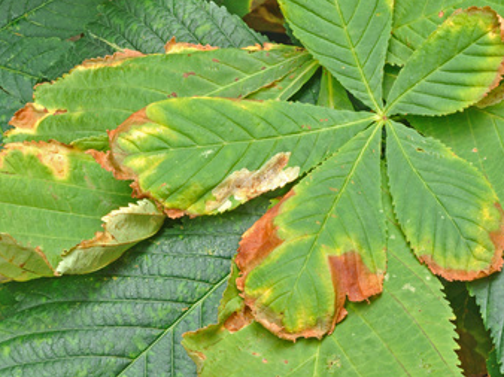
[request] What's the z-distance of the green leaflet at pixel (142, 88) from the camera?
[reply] 0.418 meters.
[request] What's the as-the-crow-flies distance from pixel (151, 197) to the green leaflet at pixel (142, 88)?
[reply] 0.055 meters.
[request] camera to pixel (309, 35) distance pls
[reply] 0.413 meters.
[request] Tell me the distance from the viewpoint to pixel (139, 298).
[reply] 0.409 meters.
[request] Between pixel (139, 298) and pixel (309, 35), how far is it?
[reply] 0.134 meters.
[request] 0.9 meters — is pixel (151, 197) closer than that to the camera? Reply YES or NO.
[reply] YES.
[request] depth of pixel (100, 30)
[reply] 0.465 meters.
